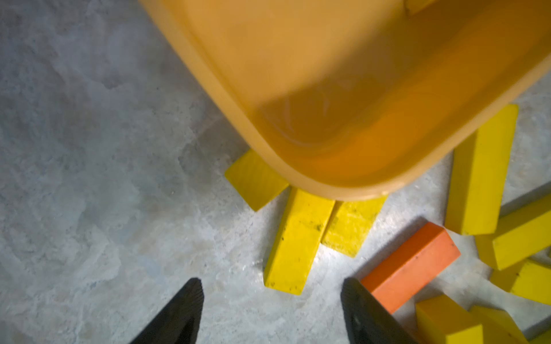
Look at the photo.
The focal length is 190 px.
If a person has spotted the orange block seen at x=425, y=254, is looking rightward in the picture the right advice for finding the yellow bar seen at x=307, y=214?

no

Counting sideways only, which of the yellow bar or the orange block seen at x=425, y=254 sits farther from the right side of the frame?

the yellow bar

